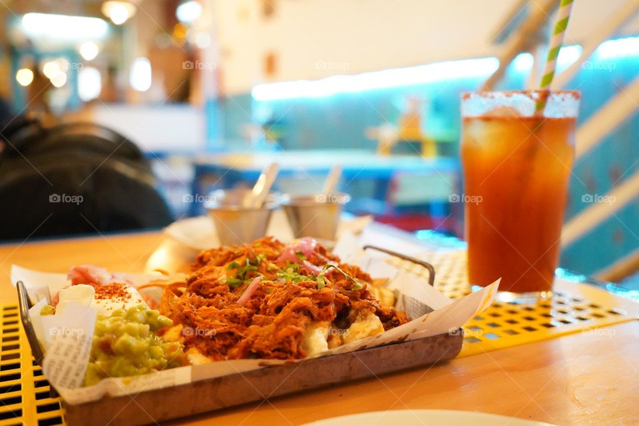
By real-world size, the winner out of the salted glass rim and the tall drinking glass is the tall drinking glass.
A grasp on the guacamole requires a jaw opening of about 46 millimeters.
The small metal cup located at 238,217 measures 56 millimeters across.
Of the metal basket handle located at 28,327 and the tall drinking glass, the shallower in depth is the metal basket handle.
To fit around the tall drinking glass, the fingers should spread 74 millimeters.
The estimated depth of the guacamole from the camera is 414 millimeters.
